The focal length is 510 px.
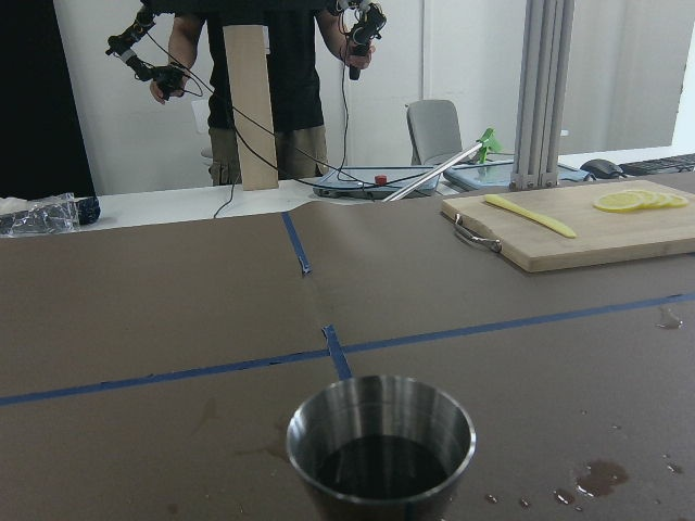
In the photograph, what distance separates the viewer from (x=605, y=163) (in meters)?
1.30

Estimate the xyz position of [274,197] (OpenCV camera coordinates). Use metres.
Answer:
(-0.182, -0.165, 1.252)

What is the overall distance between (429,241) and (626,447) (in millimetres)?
351

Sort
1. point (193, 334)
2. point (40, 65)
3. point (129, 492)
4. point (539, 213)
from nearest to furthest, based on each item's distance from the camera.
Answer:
point (129, 492) → point (193, 334) → point (539, 213) → point (40, 65)

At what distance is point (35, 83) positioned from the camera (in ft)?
6.84

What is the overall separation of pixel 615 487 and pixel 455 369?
0.12 m

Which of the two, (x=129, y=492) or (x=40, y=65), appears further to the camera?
(x=40, y=65)

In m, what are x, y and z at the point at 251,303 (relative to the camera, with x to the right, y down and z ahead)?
(-0.089, 0.037, 0.468)

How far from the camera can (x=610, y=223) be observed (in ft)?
1.90

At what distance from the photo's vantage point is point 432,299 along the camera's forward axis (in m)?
0.46

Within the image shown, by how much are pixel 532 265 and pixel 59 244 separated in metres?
0.58

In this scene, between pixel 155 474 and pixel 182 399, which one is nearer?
pixel 155 474

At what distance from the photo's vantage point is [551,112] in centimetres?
73.8

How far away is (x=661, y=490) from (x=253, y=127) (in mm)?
1177

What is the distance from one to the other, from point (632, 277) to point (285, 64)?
1393mm

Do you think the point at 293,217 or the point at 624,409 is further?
the point at 293,217

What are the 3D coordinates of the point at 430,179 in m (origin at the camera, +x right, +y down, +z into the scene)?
(0.190, -0.192, 1.158)

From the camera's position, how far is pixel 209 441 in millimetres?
300

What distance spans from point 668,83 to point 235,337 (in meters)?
2.55

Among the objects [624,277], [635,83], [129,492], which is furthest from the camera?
[635,83]

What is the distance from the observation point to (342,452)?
0.15 meters

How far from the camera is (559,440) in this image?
11.28 inches

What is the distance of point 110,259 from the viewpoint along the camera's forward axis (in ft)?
1.94
